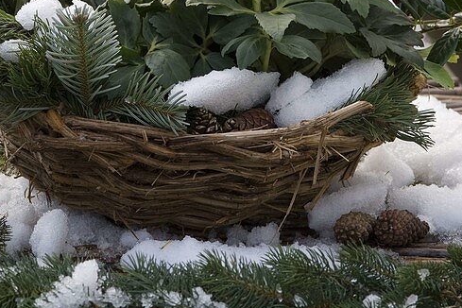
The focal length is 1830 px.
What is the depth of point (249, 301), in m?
1.45
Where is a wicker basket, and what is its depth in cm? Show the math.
Location: (186, 169)
Endpoints: (14, 166), (351, 169)
Size in pixels = sqrt((351 - 14)**2 + (169 - 166)**2) = 337 px
Physical size ~ 27.5 cm
Distance from the camera = focal length * physical size / size in pixels = 1830 * 27.5 / 337 = 149.3 cm
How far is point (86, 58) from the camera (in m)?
1.45
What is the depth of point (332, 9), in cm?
151.3
